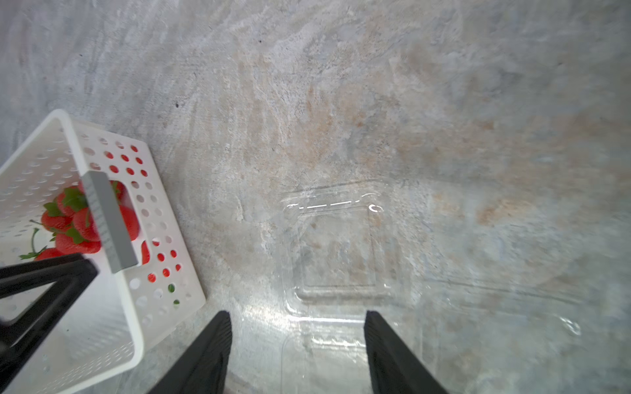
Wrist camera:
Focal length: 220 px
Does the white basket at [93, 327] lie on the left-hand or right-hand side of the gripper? Left
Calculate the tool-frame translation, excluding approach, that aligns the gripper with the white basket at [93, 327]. Left by 285 mm, down by 195 mm
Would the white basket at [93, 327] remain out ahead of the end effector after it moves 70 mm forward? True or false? True
